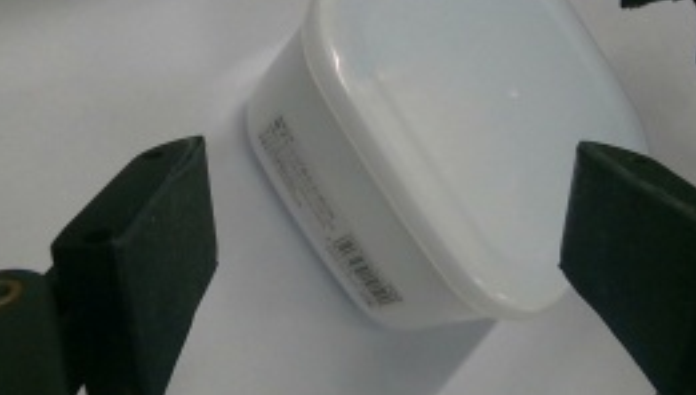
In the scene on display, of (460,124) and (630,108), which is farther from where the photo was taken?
(630,108)

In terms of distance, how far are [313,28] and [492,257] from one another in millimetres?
77

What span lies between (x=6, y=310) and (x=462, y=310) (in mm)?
120

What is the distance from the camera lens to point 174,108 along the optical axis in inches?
7.58

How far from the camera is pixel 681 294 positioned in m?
0.076

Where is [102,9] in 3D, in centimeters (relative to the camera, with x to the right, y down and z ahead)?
(-8.1, -6.2, 19.0)

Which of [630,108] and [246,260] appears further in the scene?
[630,108]

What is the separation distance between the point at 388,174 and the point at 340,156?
17mm

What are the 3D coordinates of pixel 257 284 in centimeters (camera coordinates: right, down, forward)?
(-2.9, 2.8, 18.7)

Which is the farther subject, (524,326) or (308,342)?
(524,326)

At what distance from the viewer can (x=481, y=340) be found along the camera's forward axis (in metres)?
0.229

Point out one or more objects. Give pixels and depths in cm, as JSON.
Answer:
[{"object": "printed label", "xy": [329, 212], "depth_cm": 17.7}]

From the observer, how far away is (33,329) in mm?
64

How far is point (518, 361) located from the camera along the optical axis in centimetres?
23.6

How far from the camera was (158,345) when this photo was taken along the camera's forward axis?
0.274 feet

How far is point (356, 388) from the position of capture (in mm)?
193

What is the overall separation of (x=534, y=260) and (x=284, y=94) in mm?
86

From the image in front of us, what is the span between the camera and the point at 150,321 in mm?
81
